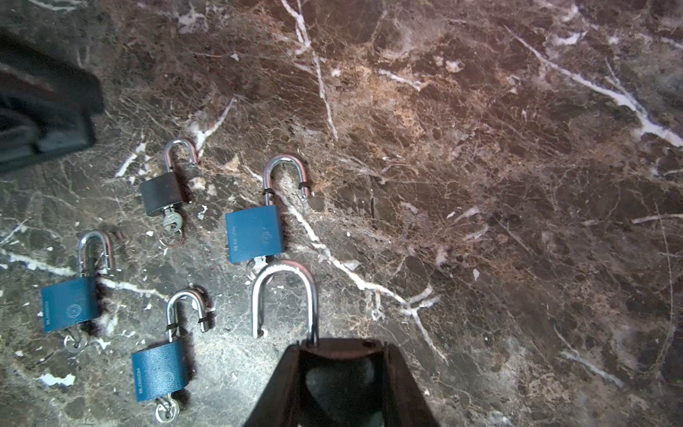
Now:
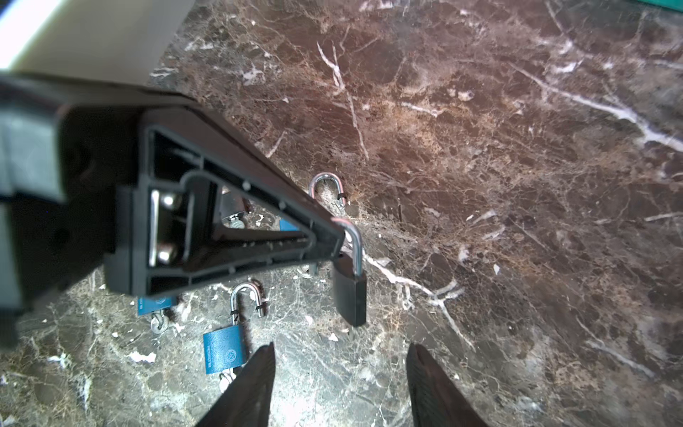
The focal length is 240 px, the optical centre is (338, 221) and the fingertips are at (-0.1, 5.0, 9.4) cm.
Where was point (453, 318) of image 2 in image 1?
[427, 329]
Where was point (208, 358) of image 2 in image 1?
[139, 383]
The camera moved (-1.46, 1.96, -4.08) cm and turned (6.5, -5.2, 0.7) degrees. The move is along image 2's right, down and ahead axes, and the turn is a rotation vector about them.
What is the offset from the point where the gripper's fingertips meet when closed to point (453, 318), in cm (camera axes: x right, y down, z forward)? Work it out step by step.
Match in image 1: (427, 329)
Lens distortion: small
Without the rotation = (427, 329) rotated by (-6.5, 5.2, -0.7) degrees = (461, 368)
Disparity in y = 368 − 318 = 50 px
Pixels from centre = 368 − 221 = 147 px
Depth = (focal length × move down − pixels from centre × move ahead) / disparity = (240 × 1.96 − 147 × (-4.08)) / 50 = (470.4 − (-599.76)) / 50 = 1070.16 / 50 = 21.4 cm
Right of the camera ≈ 10.3 cm
Down from the camera ≈ 8.1 cm
Offset = (right, down, depth) − fingertips = (10.3, 8.1, 21.4) − (-0.1, 5.0, 9.4) = (10.4, 3.1, 12.0) cm
Between the fingers? no
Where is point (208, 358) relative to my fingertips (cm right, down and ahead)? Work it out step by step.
Match in image 1: (139, 383)
Lens distortion: small
Without the rotation = (139, 383) rotated by (-6.5, 5.2, -0.7) degrees = (161, 415)
Disparity in y = 415 − 358 = 57 px
Pixels from centre = 415 − 221 = 194 px
Depth = (focal length × move down − pixels from centre × move ahead) / disparity = (240 × 1.96 − 194 × (-4.08)) / 57 = (470.4 − (-791.52)) / 57 = 1261.92 / 57 = 22.1 cm
Right of the camera ≈ -12.0 cm
Down from the camera ≈ 11.8 cm
Offset = (right, down, depth) − fingertips = (-12.0, 11.8, 22.1) − (-0.1, 5.0, 9.4) = (-11.9, 6.8, 12.7) cm
Between the fingers? no
